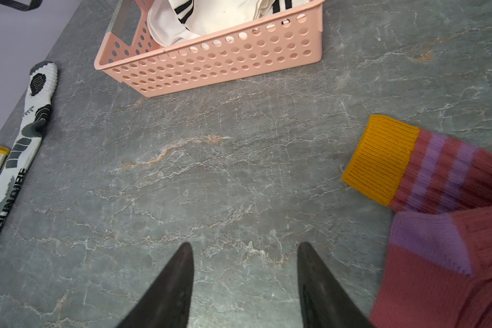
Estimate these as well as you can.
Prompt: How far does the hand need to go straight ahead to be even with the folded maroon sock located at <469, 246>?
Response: Around 3.7 centimetres forward.

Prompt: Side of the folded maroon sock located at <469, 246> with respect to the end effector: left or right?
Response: Right.

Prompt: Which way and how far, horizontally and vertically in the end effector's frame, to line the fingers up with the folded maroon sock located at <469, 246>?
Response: You'd move 15.0 centimetres right and 4.2 centimetres down.

